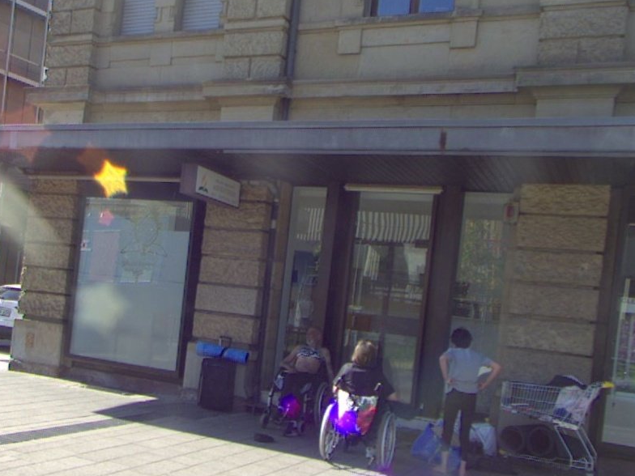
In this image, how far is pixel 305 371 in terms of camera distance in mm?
9685

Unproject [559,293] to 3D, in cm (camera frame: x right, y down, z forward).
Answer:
(268, 63, 954)

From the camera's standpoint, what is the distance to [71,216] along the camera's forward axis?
12011 mm

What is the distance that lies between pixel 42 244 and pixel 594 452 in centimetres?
822

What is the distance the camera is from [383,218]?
14.7m

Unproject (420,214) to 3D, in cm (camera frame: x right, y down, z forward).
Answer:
(175, -37, 1452)

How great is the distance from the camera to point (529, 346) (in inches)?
377

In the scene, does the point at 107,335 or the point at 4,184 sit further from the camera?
the point at 4,184

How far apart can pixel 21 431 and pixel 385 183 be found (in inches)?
213

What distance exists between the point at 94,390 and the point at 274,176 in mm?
3891

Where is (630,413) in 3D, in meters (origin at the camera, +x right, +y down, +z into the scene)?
(3.33, 1.85, 9.13)

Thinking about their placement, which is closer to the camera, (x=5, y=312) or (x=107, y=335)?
(x=107, y=335)

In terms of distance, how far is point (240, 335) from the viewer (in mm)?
10799

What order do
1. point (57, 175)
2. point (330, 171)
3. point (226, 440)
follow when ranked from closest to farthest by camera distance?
point (226, 440) < point (330, 171) < point (57, 175)

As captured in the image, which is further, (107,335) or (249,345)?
(107,335)

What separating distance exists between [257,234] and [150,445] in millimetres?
3961

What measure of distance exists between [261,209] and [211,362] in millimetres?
2099

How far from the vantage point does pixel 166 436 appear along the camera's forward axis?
820cm

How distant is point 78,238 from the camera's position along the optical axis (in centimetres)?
1205

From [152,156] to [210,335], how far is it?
99.1 inches

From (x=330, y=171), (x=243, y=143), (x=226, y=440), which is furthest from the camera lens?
(x=330, y=171)

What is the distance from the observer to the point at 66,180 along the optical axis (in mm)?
12048

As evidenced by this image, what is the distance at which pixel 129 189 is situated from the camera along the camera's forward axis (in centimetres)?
1162
